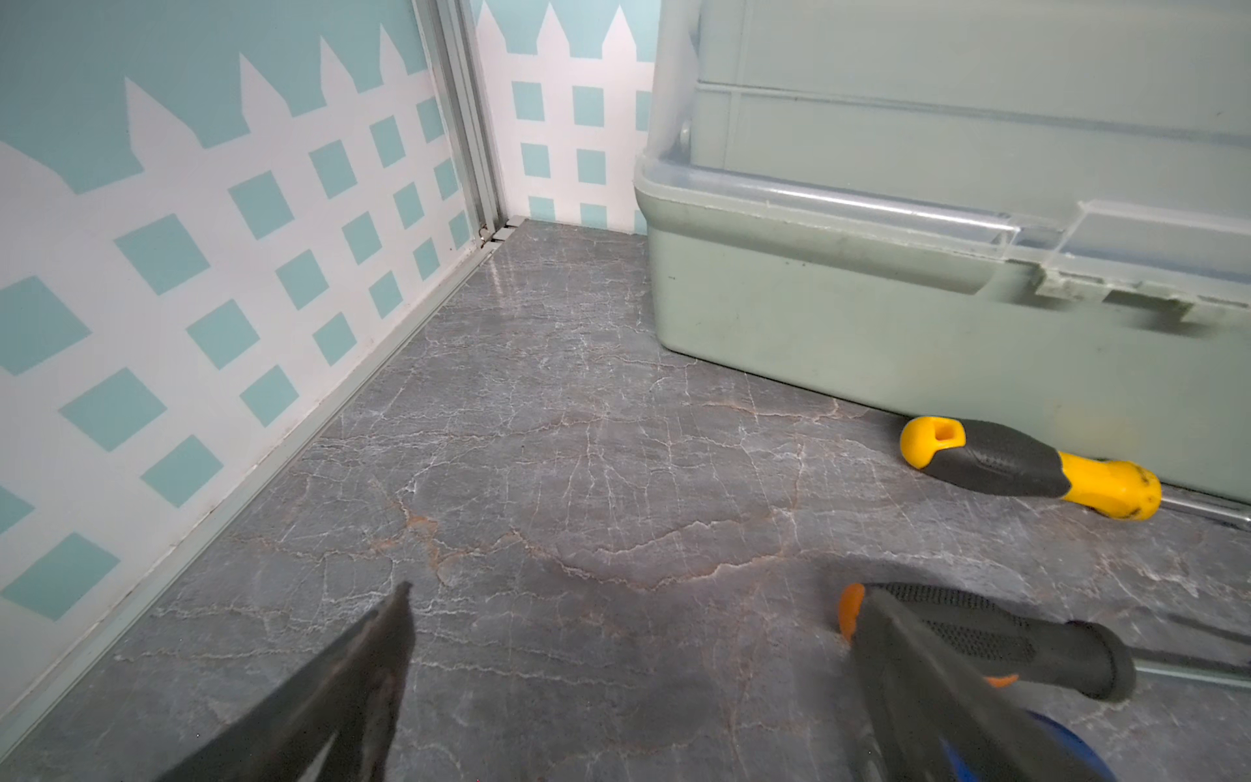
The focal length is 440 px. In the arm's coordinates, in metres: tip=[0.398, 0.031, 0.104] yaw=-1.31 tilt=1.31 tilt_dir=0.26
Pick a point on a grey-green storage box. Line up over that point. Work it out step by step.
Grey-green storage box: pixel (945, 191)
Spot straight below the gripper: (634, 737)
Error right in the picture ~ 0.118 m
Error up in the picture ~ 0.130 m
Picture right, in the arm's axes = (cos(yaw), sin(yaw)) = (cos(-1.31), sin(-1.31)) = (0.258, -0.966)
Picture up, in the arm's axes = (-sin(yaw), cos(yaw)) = (0.966, 0.258)
Move = error right * picture right + error up * picture up = 0.118 * (0.258, -0.966) + 0.130 * (0.966, 0.258) = (0.156, -0.080) m
Goal = tip + move = (0.398, 0.031) + (0.156, -0.080) = (0.554, -0.049) m
Distance to move = sqrt(0.156**2 + (-0.080)**2) = 0.175 m
Lined up to begin with (within 0.02 m)? 0.175 >= 0.02, so no
